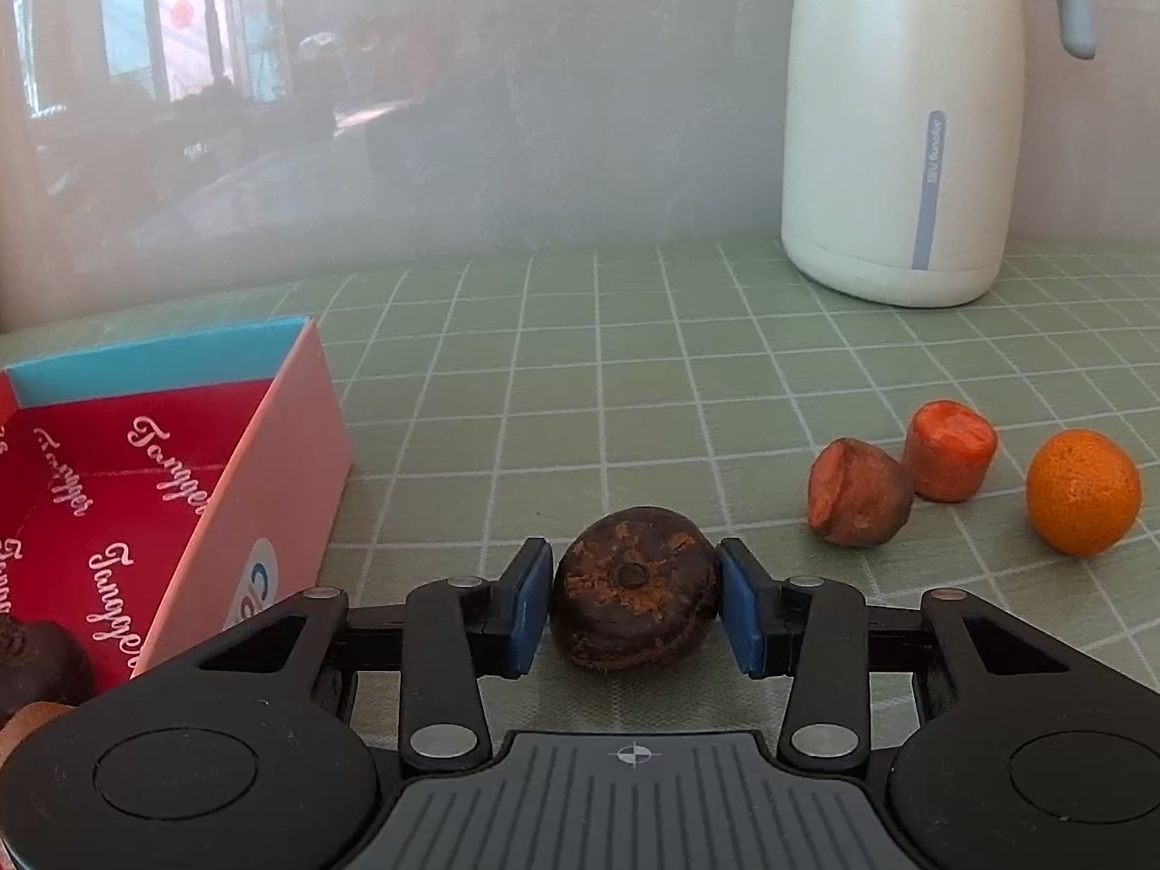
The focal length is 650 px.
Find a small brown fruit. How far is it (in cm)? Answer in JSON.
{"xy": [859, 488], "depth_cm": 16.7}
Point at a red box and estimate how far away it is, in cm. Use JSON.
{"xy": [135, 496], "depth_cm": 19.8}
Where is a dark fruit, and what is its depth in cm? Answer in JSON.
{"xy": [637, 579], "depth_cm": 13.2}
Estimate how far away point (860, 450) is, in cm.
17.3
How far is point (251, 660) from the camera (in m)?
0.077
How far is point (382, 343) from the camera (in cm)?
29.7
